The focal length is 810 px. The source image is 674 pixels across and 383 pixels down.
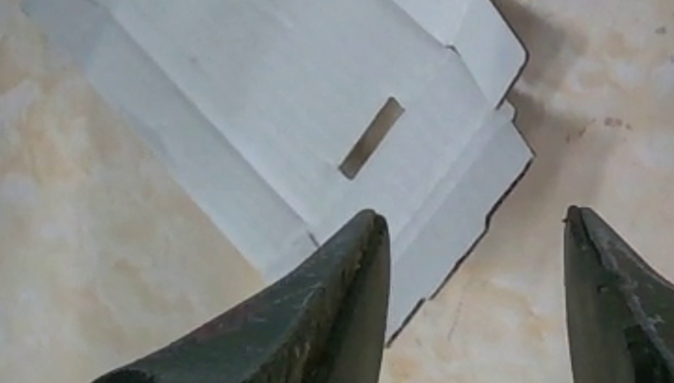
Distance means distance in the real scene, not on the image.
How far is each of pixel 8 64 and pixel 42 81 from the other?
29 millimetres

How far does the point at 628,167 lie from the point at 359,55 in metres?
0.095

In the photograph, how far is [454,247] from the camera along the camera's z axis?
0.229 metres

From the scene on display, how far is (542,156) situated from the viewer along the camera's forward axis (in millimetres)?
232

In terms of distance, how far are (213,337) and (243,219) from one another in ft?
0.637

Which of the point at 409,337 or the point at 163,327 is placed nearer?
the point at 409,337

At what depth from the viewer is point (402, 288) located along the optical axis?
0.253 meters

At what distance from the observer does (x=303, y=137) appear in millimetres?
273

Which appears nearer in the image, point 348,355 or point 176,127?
point 348,355

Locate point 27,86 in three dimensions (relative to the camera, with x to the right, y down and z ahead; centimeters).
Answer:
(-14.3, -5.1, 41.4)

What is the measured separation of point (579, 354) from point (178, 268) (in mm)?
263

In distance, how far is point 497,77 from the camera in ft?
0.738

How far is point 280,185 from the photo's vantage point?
0.279 metres

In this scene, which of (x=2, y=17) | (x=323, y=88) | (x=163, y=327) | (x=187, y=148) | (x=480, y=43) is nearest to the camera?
(x=480, y=43)

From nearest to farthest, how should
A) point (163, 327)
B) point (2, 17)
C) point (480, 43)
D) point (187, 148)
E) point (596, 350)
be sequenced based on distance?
point (596, 350) → point (480, 43) → point (187, 148) → point (163, 327) → point (2, 17)

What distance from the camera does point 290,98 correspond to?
0.904 ft

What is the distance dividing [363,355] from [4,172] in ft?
1.213

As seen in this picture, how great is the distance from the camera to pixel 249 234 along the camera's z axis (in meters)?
0.286

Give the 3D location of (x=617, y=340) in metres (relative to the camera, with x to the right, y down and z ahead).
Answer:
(0.031, 0.017, 0.087)

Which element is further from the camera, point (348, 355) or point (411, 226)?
point (411, 226)

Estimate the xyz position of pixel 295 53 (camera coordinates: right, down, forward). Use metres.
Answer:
(-0.013, -0.046, 0.274)

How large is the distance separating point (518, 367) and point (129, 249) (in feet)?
0.653

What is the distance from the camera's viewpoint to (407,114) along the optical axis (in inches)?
9.98
